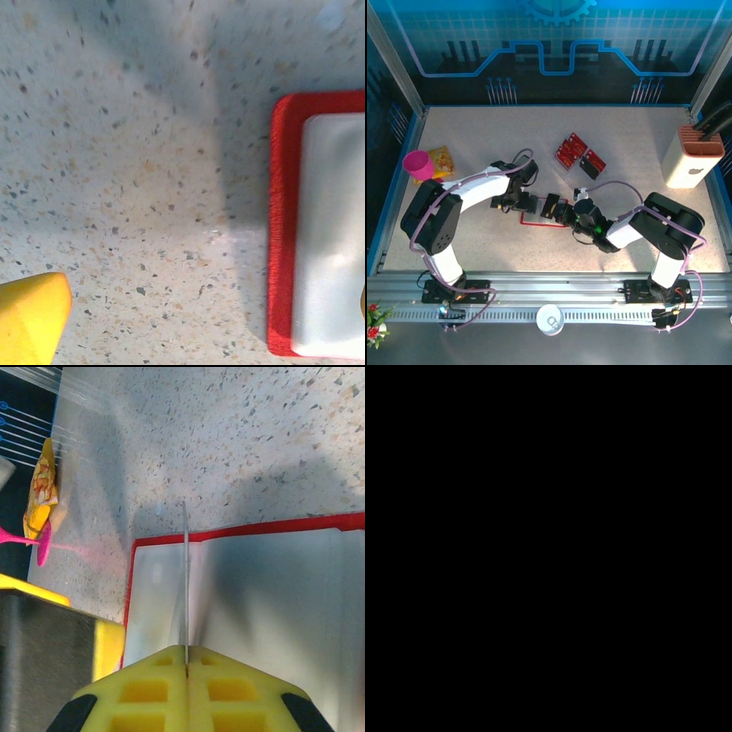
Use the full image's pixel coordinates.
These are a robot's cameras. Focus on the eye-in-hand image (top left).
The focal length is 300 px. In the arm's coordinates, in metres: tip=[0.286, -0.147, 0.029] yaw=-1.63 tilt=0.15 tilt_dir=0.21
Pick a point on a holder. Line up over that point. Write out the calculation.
Holder: at (285, 228)
Spot straight below the gripper: (217, 255)
Error right in the picture ≈ 0.024 m
Error up in the picture ≈ 0.012 m
Picture right, in the arm's axes = (cos(yaw), sin(yaw)) = (cos(-1.63), sin(-1.63)) = (-0.059, -0.998)
Picture up, in the arm's axes = (-sin(yaw), cos(yaw)) = (0.998, -0.059)
Move = error right · picture right + error up · picture up = 0.024 · (-0.059, -0.998) + 0.012 · (0.998, -0.059) = (0.011, -0.025) m
Target = tip + move = (0.286, -0.147) + (0.011, -0.025) = (0.297, -0.172) m
Length of the move = √(0.011² + (-0.025)²) = 0.027 m
Already lined up (within 0.02 m)? 0.027 ≥ 0.02, so no
